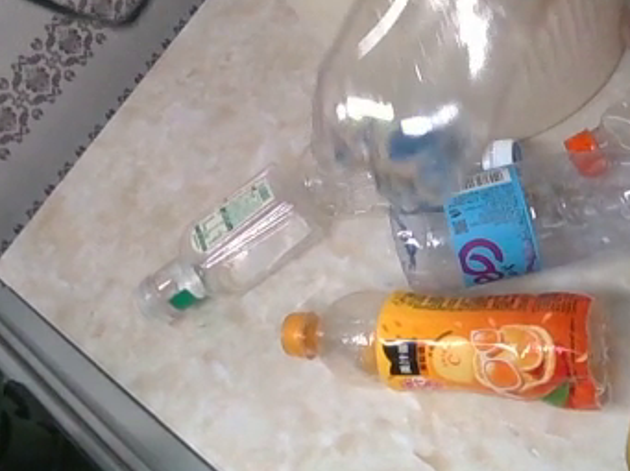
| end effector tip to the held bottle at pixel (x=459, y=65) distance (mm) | 165 |
